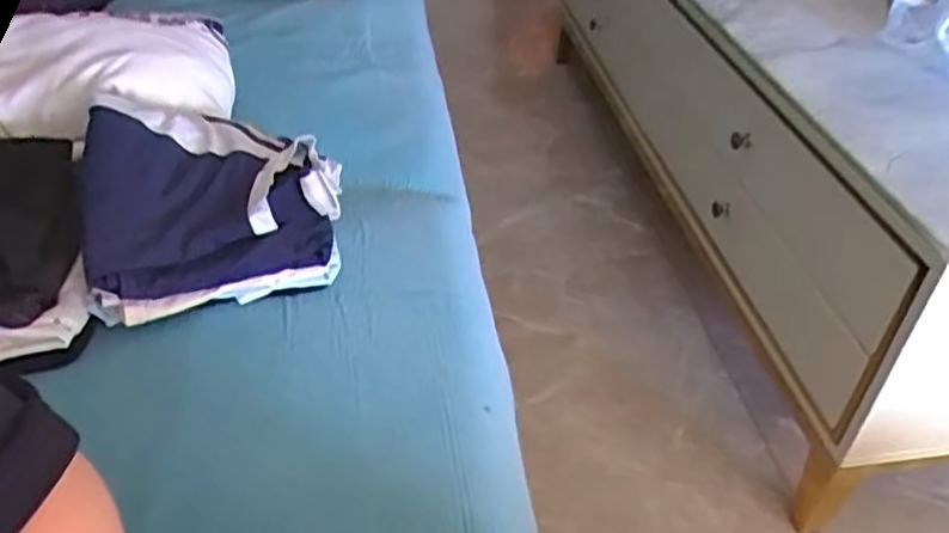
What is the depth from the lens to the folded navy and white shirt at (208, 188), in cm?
69.1
